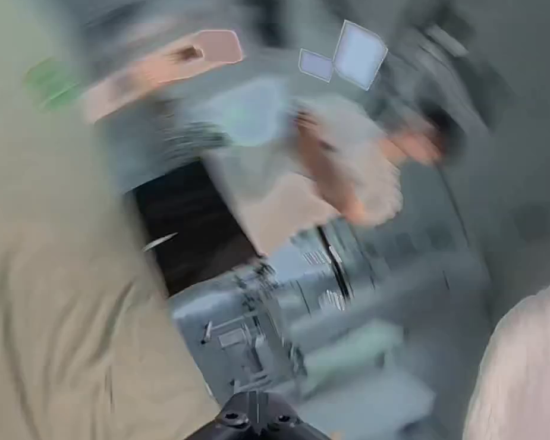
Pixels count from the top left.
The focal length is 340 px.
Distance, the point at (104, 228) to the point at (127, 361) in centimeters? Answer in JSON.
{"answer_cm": 33.7}

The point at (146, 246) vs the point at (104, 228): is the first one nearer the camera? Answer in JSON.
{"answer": false}

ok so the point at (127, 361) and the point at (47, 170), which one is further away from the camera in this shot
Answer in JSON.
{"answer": "point at (127, 361)"}

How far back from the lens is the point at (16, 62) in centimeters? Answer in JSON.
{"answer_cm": 50.0}

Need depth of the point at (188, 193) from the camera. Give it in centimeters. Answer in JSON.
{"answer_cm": 110.1}

